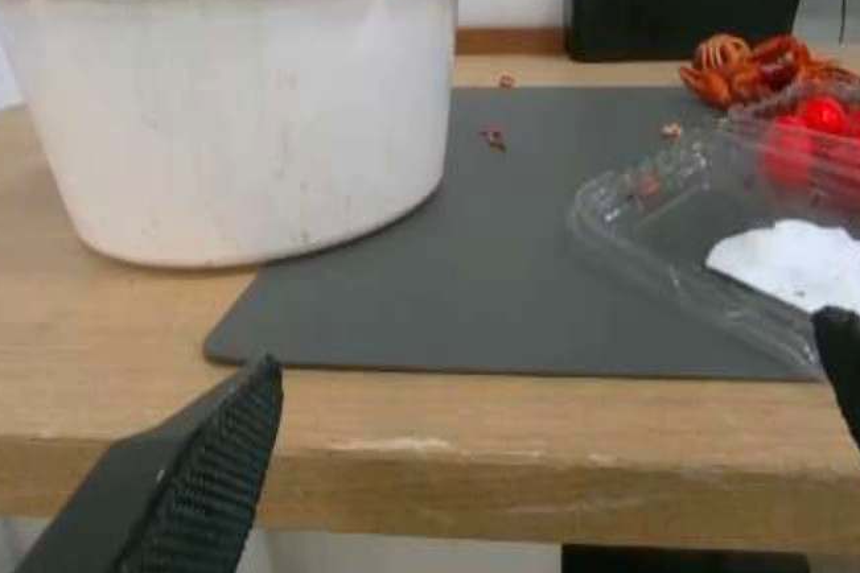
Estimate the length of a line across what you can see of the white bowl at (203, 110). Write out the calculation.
Actual span ≈ 17.7 cm
Endpoints: (33, 122), (448, 93)
Apparent span = √((448 - 33)² + (122 - 93)²) = 416 px
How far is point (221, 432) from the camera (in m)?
0.096
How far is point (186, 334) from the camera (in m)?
0.233
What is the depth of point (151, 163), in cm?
24.2
